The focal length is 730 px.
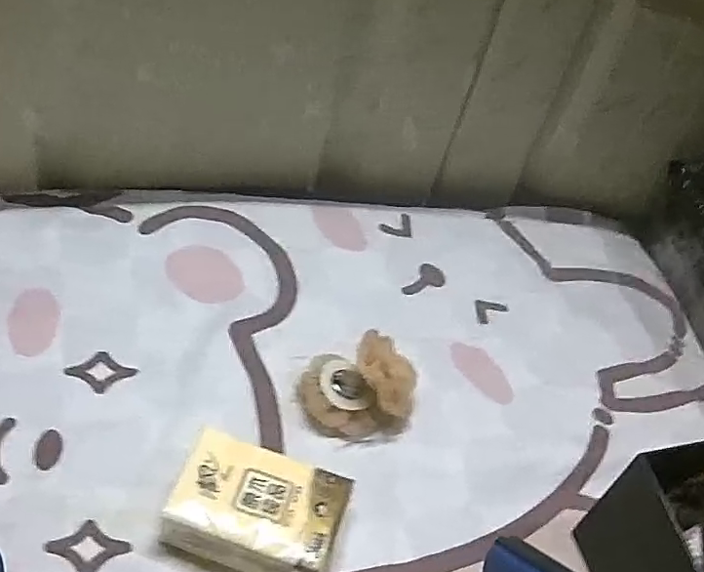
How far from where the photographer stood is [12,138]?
412 mm

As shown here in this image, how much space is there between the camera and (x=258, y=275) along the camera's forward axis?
43.4cm

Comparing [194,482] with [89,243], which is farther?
[89,243]

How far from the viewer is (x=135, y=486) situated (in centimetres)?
31.3

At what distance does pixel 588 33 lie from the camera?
1.523ft

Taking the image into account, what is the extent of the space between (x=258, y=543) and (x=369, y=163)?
0.976ft

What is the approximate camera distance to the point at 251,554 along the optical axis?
0.284m

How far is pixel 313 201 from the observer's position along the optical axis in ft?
1.637

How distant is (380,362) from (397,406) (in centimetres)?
2.4

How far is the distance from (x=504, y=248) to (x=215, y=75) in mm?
232

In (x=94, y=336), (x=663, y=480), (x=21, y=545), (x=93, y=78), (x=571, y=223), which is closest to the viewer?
(x=21, y=545)

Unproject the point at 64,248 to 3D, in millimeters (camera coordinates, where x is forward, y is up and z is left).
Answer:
(408, 25, 169)

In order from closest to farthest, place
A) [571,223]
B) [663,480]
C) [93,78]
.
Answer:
[663,480]
[93,78]
[571,223]

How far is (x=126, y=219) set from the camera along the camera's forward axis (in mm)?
435

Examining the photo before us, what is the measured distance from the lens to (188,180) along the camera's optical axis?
0.474 metres

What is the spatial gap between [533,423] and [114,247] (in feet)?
0.877

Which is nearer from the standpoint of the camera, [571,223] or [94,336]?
[94,336]

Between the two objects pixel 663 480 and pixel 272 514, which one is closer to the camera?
pixel 272 514

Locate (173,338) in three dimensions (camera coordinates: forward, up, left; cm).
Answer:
(38.3, -2.8, 9.6)

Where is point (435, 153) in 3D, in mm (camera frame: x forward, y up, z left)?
(513, 94, -61)

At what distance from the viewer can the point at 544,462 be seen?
38.9 centimetres

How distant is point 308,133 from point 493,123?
134mm

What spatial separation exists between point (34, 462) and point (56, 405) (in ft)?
0.114
